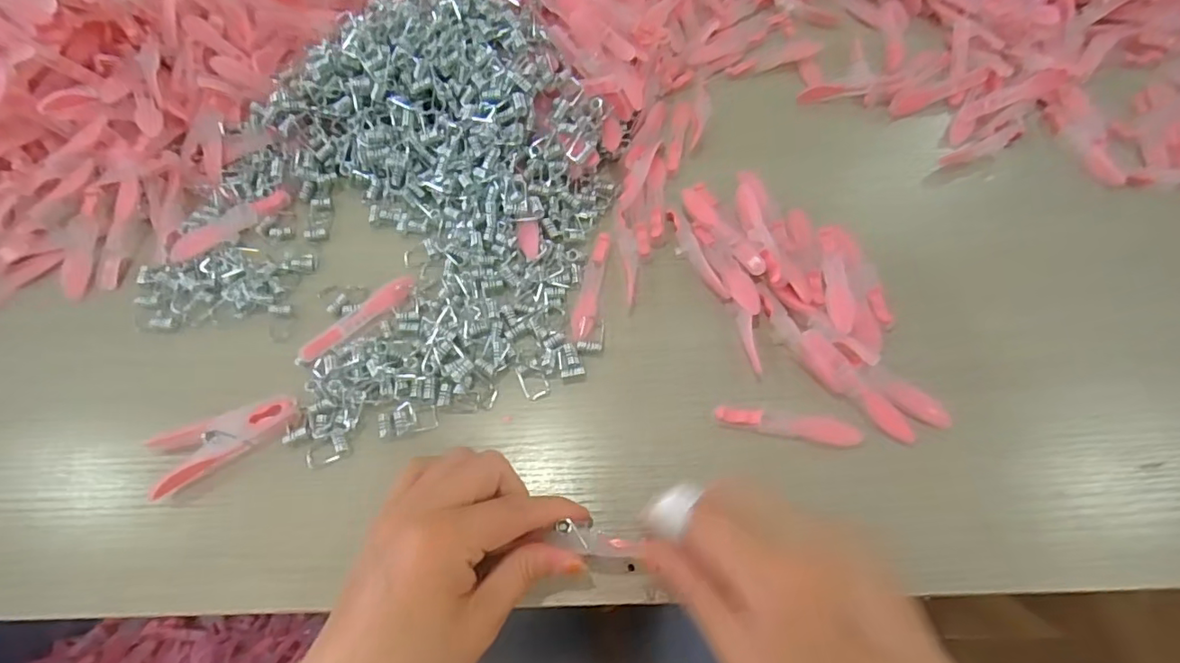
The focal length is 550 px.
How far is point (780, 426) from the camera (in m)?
0.300
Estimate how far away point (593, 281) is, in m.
0.342
